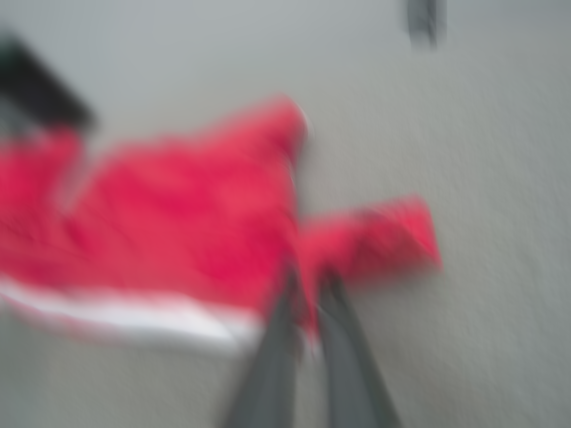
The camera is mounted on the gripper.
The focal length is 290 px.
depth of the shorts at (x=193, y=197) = 20.9 cm
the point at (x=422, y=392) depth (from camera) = 11.9 cm
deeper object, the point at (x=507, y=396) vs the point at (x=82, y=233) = the point at (x=82, y=233)
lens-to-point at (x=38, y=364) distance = 24.4 cm
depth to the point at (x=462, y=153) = 18.8 cm
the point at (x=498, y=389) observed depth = 10.8 cm
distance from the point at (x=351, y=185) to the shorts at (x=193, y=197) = 11.1 cm
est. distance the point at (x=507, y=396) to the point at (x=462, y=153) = 14.4 cm
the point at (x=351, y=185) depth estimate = 20.8 cm
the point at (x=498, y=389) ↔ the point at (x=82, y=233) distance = 26.7 cm
